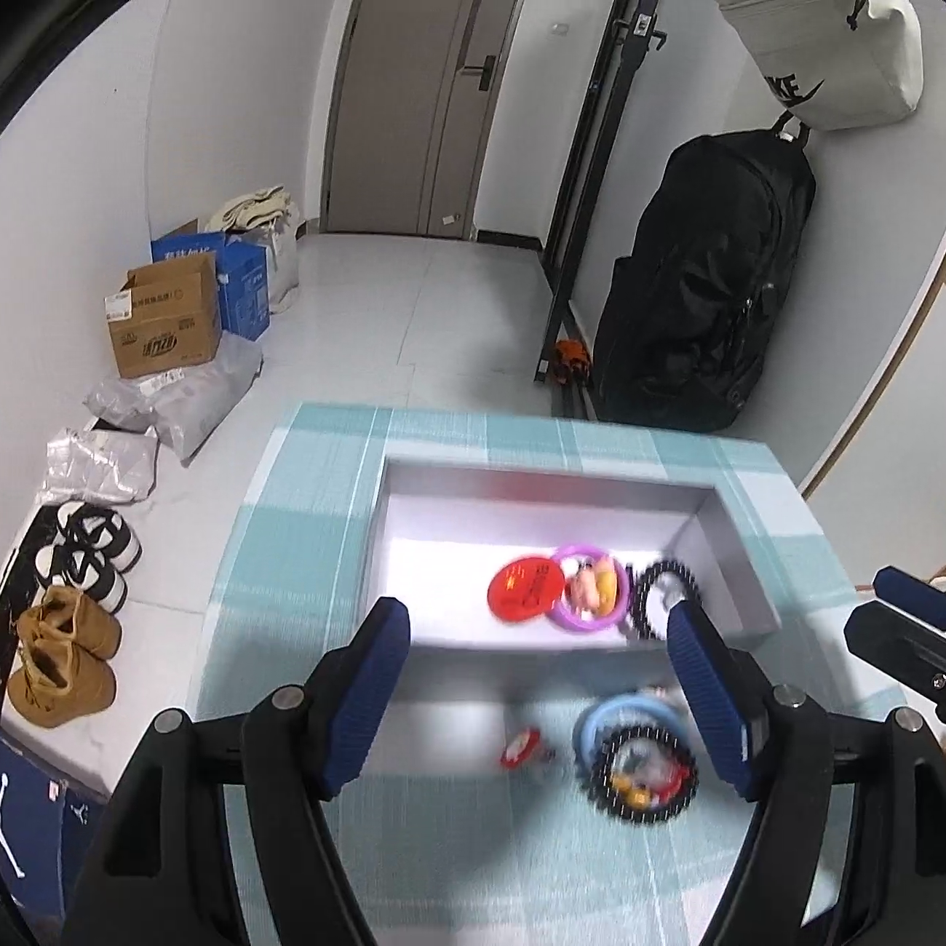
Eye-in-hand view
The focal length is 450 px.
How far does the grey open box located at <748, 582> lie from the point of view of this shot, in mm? 206 mm
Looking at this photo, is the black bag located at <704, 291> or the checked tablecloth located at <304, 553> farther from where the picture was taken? the black bag
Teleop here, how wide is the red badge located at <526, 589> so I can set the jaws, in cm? 4.2 cm
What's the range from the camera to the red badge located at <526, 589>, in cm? 22.7 cm
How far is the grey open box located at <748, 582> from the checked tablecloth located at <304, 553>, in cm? 23.6 cm
